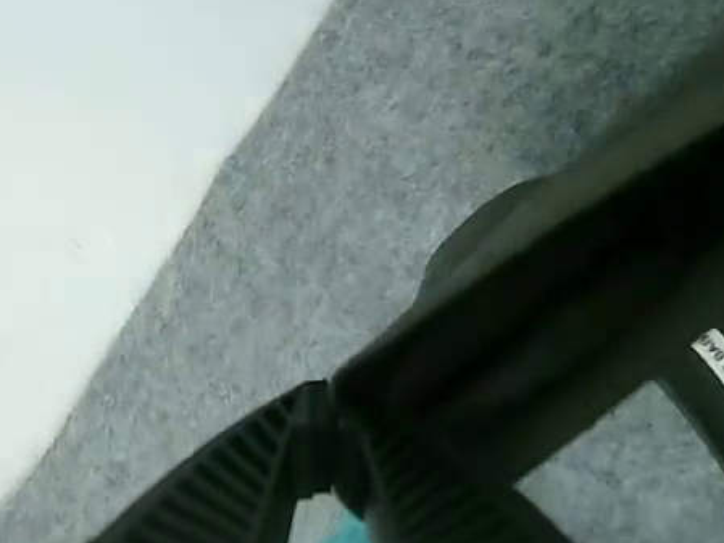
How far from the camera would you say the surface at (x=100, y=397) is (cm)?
44.4 cm
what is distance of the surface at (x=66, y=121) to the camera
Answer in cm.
33.5 cm
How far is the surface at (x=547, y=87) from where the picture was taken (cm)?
28.8 cm
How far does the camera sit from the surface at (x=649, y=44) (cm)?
26.6 cm
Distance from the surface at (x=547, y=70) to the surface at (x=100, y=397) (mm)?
320 mm
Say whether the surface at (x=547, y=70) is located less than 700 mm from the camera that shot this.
yes
